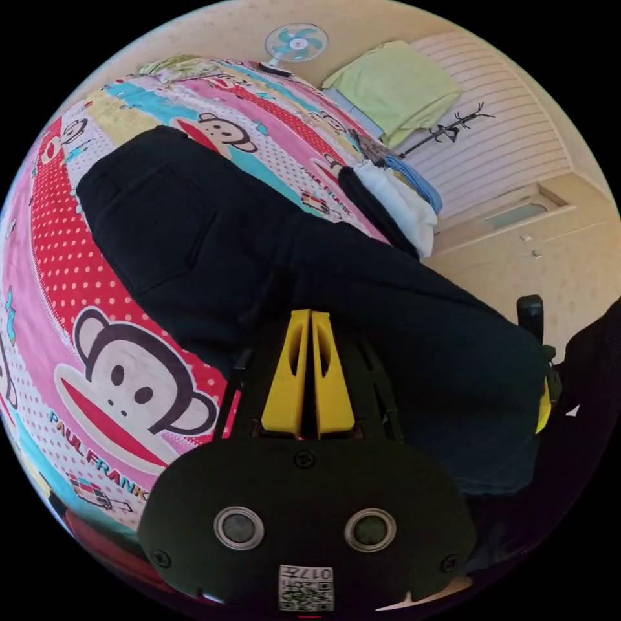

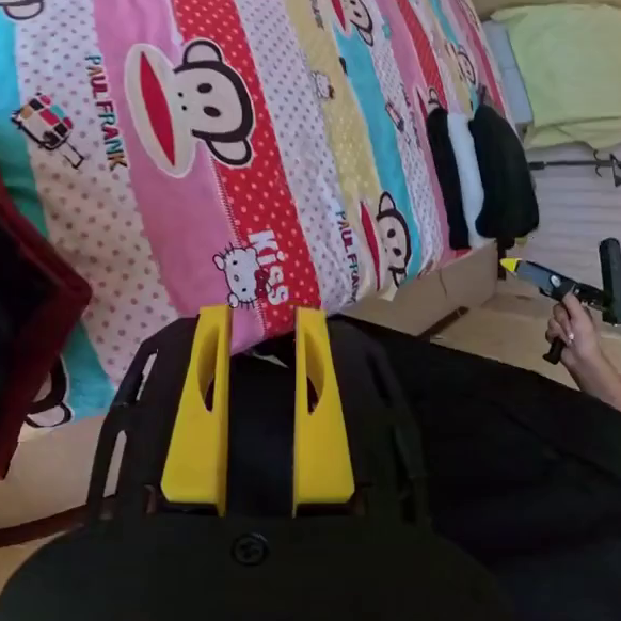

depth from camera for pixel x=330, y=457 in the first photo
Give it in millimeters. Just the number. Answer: 46
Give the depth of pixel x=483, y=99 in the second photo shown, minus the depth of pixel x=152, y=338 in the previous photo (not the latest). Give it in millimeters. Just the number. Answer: 701
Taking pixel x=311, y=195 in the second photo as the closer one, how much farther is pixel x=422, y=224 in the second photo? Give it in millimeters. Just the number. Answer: 194
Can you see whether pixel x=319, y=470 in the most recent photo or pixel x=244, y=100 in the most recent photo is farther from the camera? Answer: pixel x=244, y=100 in the most recent photo
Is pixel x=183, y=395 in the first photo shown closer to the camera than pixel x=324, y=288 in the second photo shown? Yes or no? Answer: yes
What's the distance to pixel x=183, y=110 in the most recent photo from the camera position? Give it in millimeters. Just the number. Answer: 301
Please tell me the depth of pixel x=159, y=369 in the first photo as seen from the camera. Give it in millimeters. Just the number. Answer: 141
